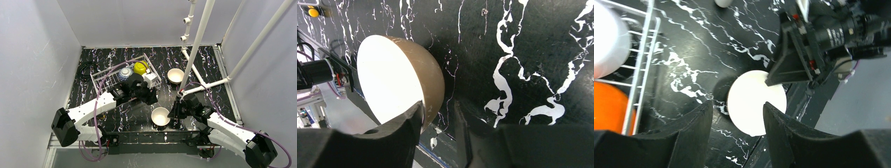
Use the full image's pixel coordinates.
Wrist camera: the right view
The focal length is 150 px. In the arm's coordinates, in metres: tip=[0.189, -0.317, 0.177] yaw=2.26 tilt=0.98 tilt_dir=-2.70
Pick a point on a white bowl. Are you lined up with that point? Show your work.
White bowl: pixel (608, 42)
Where the gripper would land if it went straight down: (710, 99)
Offset right in the image: about -0.135 m
Offset up in the image: about 0.070 m
Image right, in the arm's axes = (cos(yaw), sin(yaw)) = (cos(2.26), sin(2.26)) = (-0.636, 0.772)
Image up, in the arm's axes = (-sin(yaw), cos(yaw)) = (-0.772, -0.636)
Move = offset right * image right + offset up * image up = -0.135 * (-0.636, 0.772) + 0.070 * (-0.772, -0.636) = (0.032, -0.149) m
Target = tip + move = (0.189, -0.317) + (0.032, -0.149) = (0.221, -0.466) m
Length of the move = sqrt(0.032^2 + (-0.149)^2) = 0.152 m
Lined up (within 0.02 m)? 0.152 >= 0.02, so no
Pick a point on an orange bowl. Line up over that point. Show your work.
Orange bowl: pixel (608, 105)
Where the gripper would land if it went straight down: (710, 99)
Offset right in the image: about -0.135 m
Offset up in the image: about -0.005 m
Image right, in the arm's axes = (cos(yaw), sin(yaw)) = (cos(2.26), sin(2.26)) = (-0.636, 0.772)
Image up, in the arm's axes = (-sin(yaw), cos(yaw)) = (-0.772, -0.636)
Move = offset right * image right + offset up * image up = -0.135 * (-0.636, 0.772) + (-0.005) * (-0.772, -0.636) = (0.090, -0.101) m
Target = tip + move = (0.189, -0.317) + (0.090, -0.101) = (0.279, -0.418) m
Length of the move = sqrt(0.090^2 + (-0.101)^2) = 0.135 m
Lined up already (within 0.02 m)? 0.135 >= 0.02, so no
